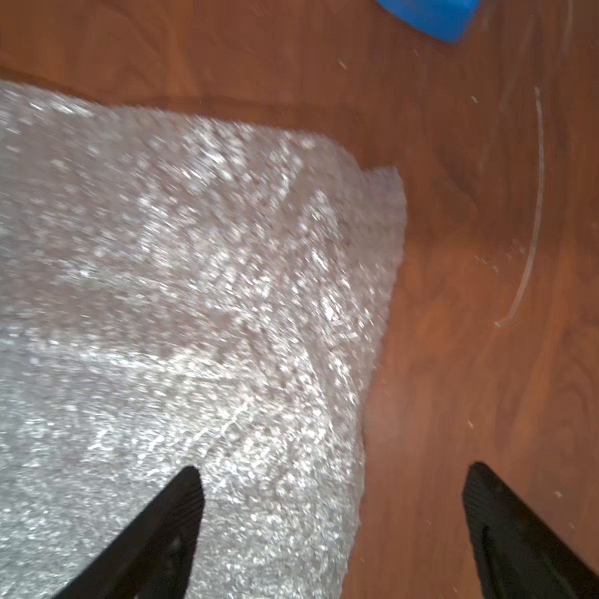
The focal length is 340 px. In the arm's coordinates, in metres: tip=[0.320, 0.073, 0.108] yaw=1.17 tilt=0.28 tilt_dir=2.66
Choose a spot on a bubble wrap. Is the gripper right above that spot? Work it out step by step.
Bubble wrap: pixel (134, 273)
Spot straight below the gripper: (334, 356)
Gap right in the image: about -0.107 m
Gap up in the image: about 0.044 m
Image right, in the arm's axes = (cos(yaw), sin(yaw)) = (cos(1.17), sin(1.17)) = (0.390, 0.921)
Image up, in the arm's axes = (-sin(yaw), cos(yaw)) = (-0.921, 0.390)
Move = gap right * image right + gap up * image up = -0.107 * (0.390, 0.921) + 0.044 * (-0.921, 0.390) = (-0.082, -0.081) m
Target = tip + move = (0.320, 0.073) + (-0.082, -0.081) = (0.238, -0.008) m
Length of the move = sqrt((-0.082)^2 + (-0.081)^2) = 0.115 m
Lined up (within 0.02 m)? 0.115 >= 0.02, so no
